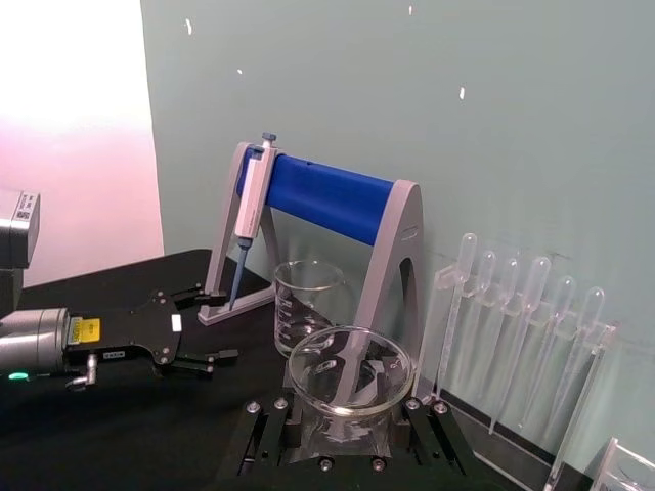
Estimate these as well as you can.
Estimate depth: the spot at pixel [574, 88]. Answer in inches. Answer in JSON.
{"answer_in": 13.7}
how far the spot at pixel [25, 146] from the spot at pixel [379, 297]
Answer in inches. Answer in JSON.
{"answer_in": 34.2}
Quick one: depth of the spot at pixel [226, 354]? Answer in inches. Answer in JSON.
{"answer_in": 15.4}
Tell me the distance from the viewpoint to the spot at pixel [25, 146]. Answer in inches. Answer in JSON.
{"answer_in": 33.6}
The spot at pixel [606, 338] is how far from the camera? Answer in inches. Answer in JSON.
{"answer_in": 12.8}
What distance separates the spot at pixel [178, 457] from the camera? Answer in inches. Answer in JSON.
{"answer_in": 15.7}
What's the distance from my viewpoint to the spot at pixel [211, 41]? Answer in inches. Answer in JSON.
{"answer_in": 29.4}
